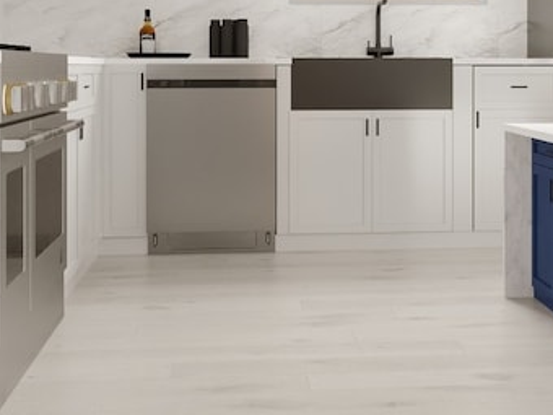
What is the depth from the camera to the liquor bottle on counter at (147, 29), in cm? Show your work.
Edge pixels: (147, 8), (147, 55)
Physical span across the view ≈ 25.3 cm
Span in pixels = 55 - 8 = 47 px
Focal length ≈ 1000 px
Depth = focal length × physical span / span in pixels = 1000 × 25.3 / 47 = 538.3 cm
